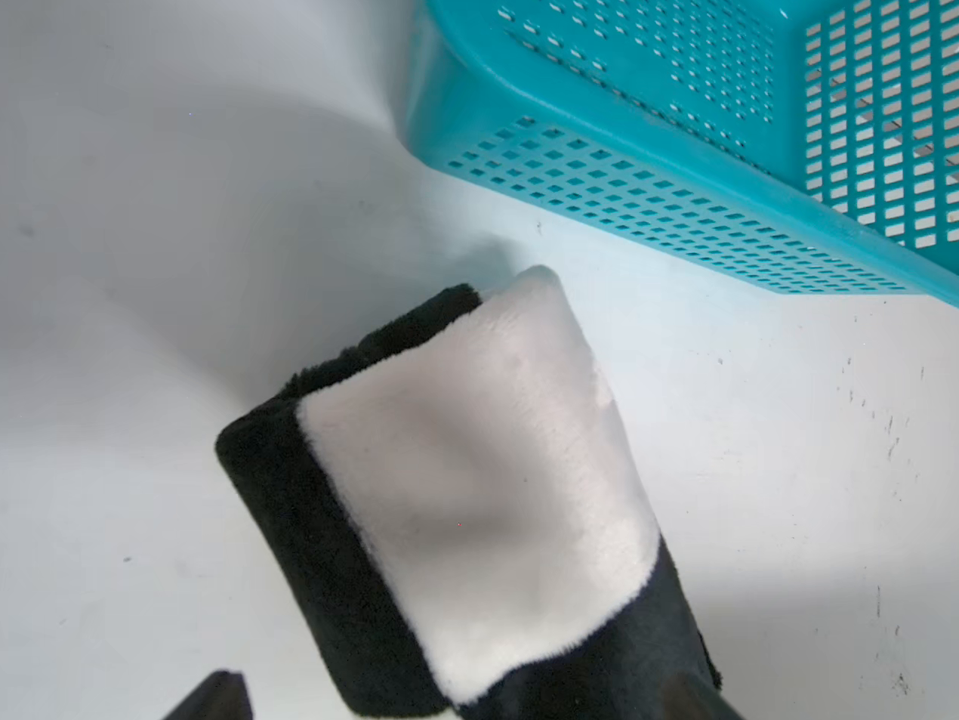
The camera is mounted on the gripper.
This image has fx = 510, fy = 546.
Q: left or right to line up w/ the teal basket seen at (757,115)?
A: right
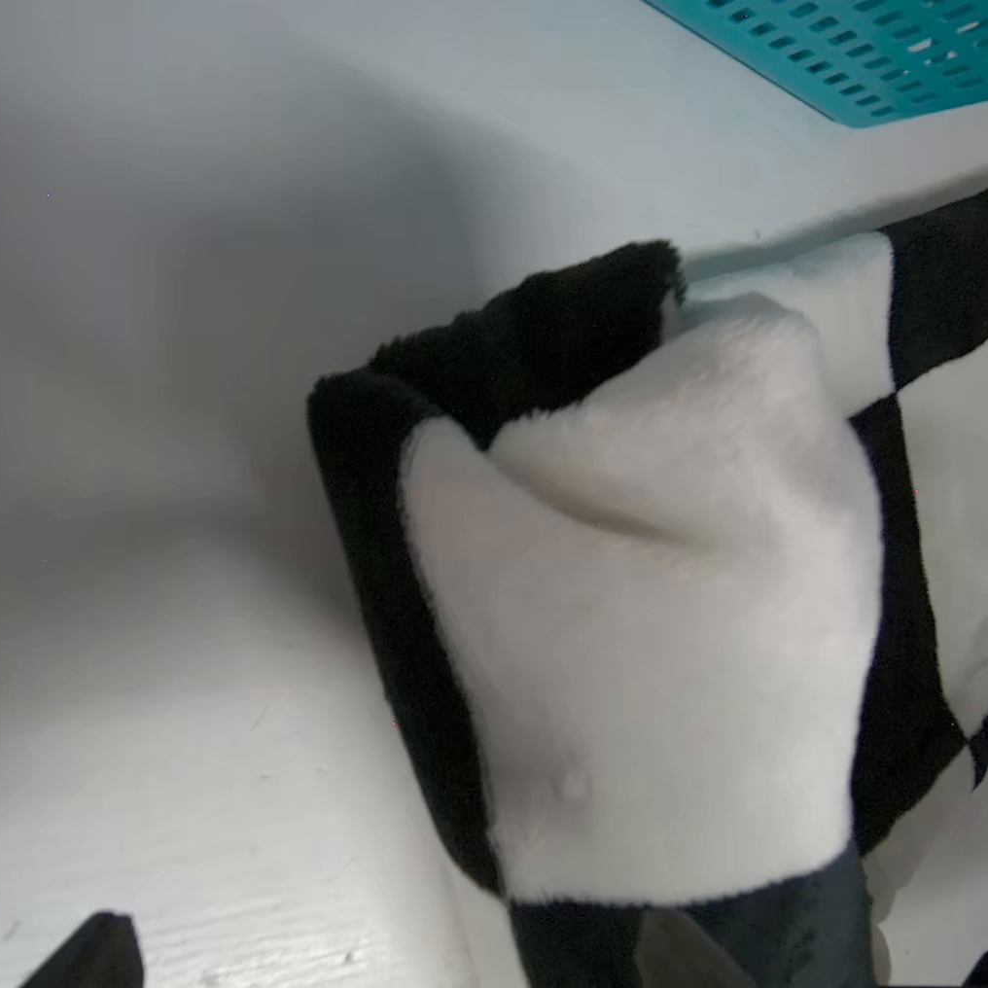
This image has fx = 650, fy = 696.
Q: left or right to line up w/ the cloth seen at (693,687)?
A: right
